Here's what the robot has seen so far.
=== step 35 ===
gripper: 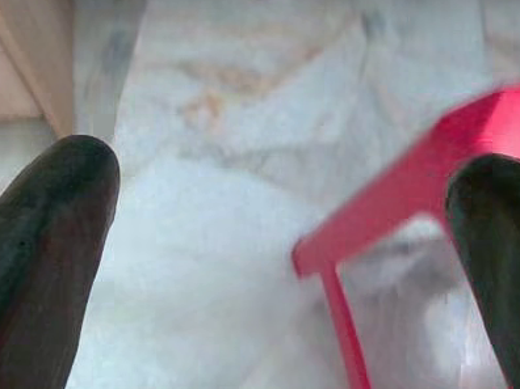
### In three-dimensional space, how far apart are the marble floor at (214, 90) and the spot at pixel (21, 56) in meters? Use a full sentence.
A string stretched from the marble floor at (214, 90) to the spot at pixel (21, 56) would measure 0.328 meters.

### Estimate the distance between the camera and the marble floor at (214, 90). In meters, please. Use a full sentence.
The picture puts the marble floor at (214, 90) at a depth of 0.858 meters.

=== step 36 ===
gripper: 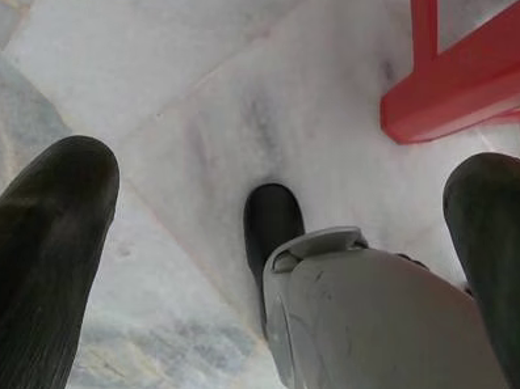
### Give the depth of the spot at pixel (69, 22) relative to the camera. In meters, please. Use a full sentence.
The spot at pixel (69, 22) appears at a camera distance of 0.628 meters.

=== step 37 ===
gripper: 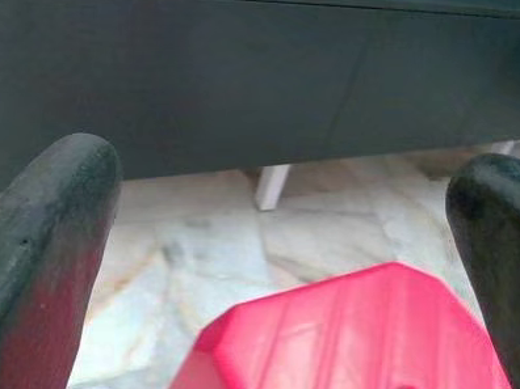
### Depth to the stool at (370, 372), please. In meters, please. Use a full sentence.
The z-distance from the camera to the stool at (370, 372) is 0.470 meters.

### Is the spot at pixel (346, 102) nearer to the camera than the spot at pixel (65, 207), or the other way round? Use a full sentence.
Between the spot at pixel (65, 207) and the spot at pixel (346, 102), the one closer to the camera is the spot at pixel (65, 207).

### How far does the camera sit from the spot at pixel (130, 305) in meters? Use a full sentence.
The spot at pixel (130, 305) has a depth from the camera of 0.994 meters.

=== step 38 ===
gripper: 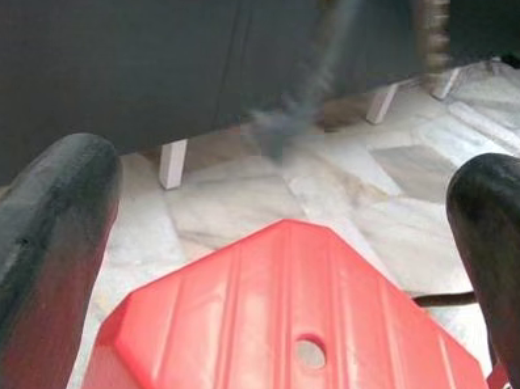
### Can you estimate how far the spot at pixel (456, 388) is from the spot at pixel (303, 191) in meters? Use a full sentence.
The distance from the spot at pixel (303, 191) to the spot at pixel (456, 388) is 0.899 meters.

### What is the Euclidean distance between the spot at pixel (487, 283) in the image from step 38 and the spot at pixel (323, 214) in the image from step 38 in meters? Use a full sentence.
A string stretched from the spot at pixel (487, 283) in the image from step 38 to the spot at pixel (323, 214) in the image from step 38 would measure 1.233 meters.

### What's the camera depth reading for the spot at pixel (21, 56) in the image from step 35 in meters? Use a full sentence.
The spot at pixel (21, 56) in the image from step 35 lies at roughly 0.601 meters from the camera.

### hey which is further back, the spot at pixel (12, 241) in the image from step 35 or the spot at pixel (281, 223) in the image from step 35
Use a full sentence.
Looking at the spot at pixel (12, 241) in the image from step 35 and the spot at pixel (281, 223) in the image from step 35, the one further back is the spot at pixel (281, 223) in the image from step 35.

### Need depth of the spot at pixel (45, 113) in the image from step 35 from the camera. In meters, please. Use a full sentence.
The spot at pixel (45, 113) in the image from step 35 is at a depth of 0.708 meters.

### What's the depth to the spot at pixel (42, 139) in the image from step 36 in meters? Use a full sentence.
Looking through the camera, the spot at pixel (42, 139) in the image from step 36 is about 0.633 meters away.

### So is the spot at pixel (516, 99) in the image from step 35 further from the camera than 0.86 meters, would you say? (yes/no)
no

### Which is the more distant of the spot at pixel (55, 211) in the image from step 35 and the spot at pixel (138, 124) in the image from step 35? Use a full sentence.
Depth comparison of the spot at pixel (55, 211) in the image from step 35 and the spot at pixel (138, 124) in the image from step 35: the farther is the spot at pixel (138, 124) in the image from step 35.

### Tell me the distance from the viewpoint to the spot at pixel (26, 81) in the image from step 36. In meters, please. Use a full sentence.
The distance from the camera to the spot at pixel (26, 81) in the image from step 36 comes out to 0.630 meters.

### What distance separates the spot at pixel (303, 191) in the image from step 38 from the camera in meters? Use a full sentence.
The distance between the lens and the spot at pixel (303, 191) in the image from step 38 is 1.363 meters.

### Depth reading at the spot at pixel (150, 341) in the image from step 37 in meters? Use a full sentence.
The spot at pixel (150, 341) in the image from step 37 has a depth from the camera of 0.953 meters.

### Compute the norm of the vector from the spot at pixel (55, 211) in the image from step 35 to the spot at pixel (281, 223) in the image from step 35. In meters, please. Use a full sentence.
The vector from the spot at pixel (55, 211) in the image from step 35 to the spot at pixel (281, 223) in the image from step 35 has a length of 0.712 meters.

